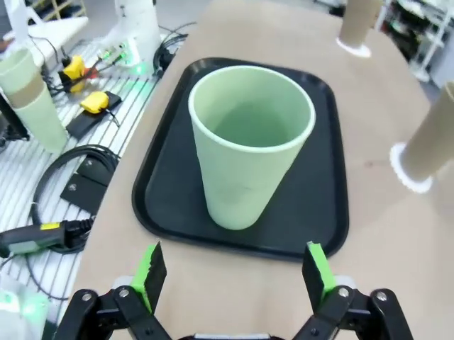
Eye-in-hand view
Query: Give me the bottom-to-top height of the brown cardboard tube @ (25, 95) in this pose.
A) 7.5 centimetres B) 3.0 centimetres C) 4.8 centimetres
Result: C
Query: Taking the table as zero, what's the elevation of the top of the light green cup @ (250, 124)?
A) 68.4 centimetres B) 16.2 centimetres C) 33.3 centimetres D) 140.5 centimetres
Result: B
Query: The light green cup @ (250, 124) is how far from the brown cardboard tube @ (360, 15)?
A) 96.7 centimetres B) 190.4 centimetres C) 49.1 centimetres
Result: C
